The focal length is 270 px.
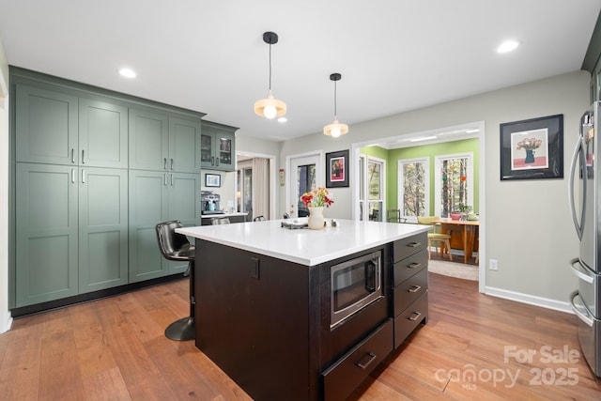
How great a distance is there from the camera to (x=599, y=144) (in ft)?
5.35

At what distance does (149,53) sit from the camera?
232 cm

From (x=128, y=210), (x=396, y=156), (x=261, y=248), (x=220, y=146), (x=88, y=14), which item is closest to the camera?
(x=261, y=248)

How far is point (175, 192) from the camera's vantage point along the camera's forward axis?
3.69m

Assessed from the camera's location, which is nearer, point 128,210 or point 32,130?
point 32,130

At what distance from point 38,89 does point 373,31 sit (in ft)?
10.7

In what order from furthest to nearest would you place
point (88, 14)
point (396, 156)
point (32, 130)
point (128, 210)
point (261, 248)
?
point (396, 156), point (128, 210), point (32, 130), point (88, 14), point (261, 248)

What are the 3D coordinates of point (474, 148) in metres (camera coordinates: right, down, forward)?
(3.49, -1.03, 5.32)

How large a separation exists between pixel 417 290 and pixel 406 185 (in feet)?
15.1

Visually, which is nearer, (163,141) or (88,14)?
(88,14)

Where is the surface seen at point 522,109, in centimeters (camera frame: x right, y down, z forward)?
(246, -101, 294)

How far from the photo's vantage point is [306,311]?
3.99 ft

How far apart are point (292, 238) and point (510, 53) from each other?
2.52 metres

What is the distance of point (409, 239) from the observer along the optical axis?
2.09 meters

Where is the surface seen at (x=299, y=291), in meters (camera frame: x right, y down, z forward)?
(-0.01, 0.43, 1.25)

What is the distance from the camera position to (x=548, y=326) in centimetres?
238

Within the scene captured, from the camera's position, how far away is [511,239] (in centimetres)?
303

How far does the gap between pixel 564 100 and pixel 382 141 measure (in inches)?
81.1

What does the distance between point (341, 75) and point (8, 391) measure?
11.4 feet

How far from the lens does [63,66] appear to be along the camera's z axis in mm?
2529

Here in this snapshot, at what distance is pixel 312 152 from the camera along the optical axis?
17.2ft

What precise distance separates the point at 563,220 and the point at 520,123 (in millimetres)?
1110

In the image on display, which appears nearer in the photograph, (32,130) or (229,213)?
(32,130)
